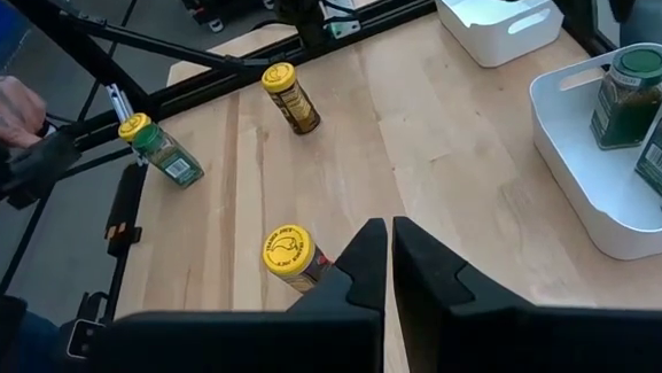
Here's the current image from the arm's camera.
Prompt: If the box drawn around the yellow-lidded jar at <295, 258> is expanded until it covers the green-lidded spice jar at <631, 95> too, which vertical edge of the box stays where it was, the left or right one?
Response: left

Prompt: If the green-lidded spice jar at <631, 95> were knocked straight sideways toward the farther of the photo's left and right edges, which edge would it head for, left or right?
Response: left

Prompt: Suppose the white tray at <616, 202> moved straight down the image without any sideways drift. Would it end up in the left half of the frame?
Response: no

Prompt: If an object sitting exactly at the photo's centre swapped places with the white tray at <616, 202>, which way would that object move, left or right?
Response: right

